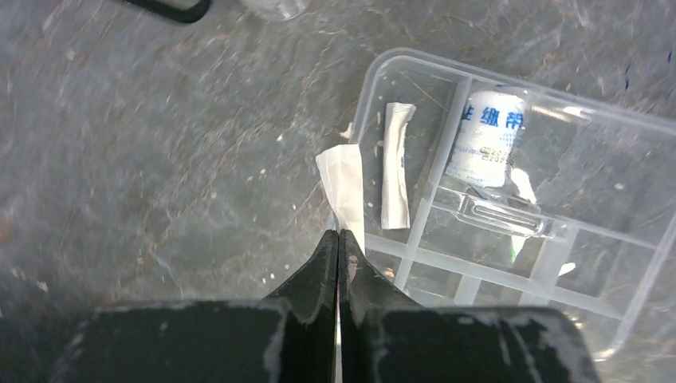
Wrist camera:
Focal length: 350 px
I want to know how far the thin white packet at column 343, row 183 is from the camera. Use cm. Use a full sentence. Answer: From the viewpoint of this photo, the thin white packet at column 343, row 183 is 14.0 centimetres away.
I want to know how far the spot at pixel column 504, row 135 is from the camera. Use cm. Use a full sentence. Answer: From the viewpoint of this photo, the spot at pixel column 504, row 135 is 19.5 centimetres away.
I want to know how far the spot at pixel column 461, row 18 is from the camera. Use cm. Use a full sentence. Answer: From the viewpoint of this photo, the spot at pixel column 461, row 18 is 21.5 centimetres away.
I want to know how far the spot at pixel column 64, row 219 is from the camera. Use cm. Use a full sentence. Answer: From the viewpoint of this photo, the spot at pixel column 64, row 219 is 25.7 centimetres away.
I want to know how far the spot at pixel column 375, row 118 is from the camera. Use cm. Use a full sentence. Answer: From the viewpoint of this photo, the spot at pixel column 375, row 118 is 22.9 centimetres away.
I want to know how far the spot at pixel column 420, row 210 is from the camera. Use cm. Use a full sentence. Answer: From the viewpoint of this photo, the spot at pixel column 420, row 210 is 23.8 centimetres away.
